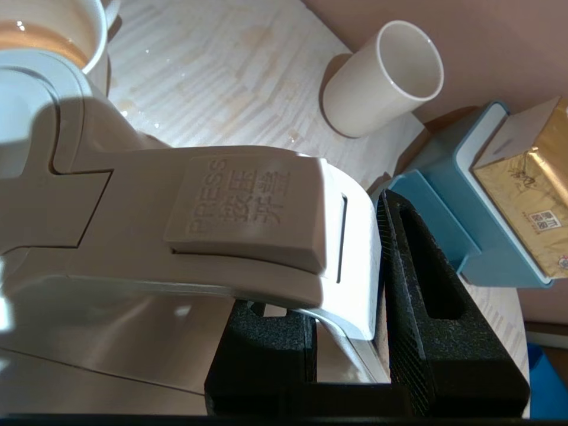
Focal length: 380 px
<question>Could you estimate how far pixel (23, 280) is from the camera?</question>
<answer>69 mm</answer>
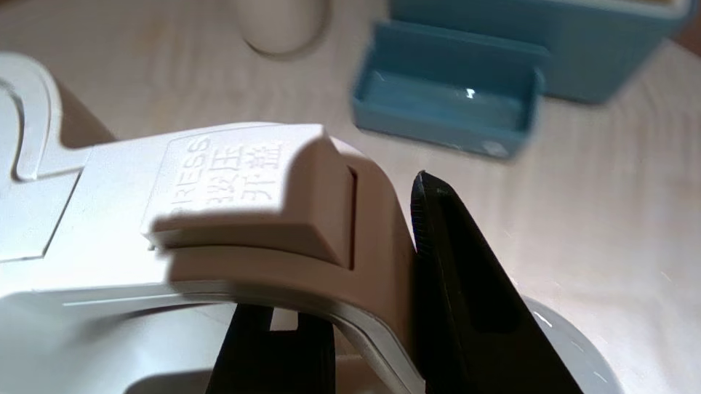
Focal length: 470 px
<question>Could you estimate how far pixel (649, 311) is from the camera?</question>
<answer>278 mm</answer>
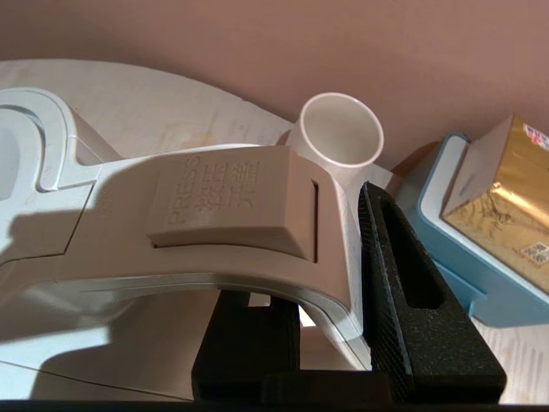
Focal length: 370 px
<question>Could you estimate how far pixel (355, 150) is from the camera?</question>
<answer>326 mm</answer>
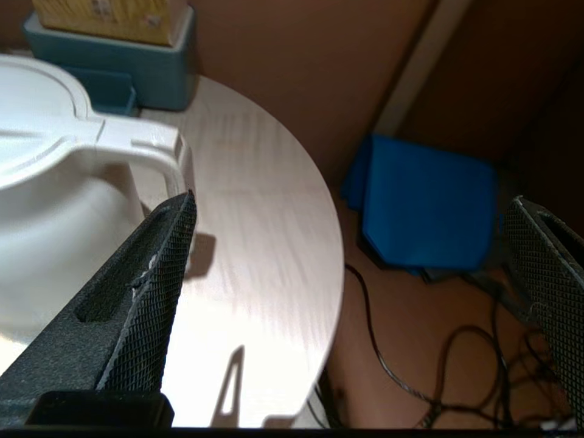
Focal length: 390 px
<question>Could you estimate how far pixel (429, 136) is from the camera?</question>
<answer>787 mm</answer>
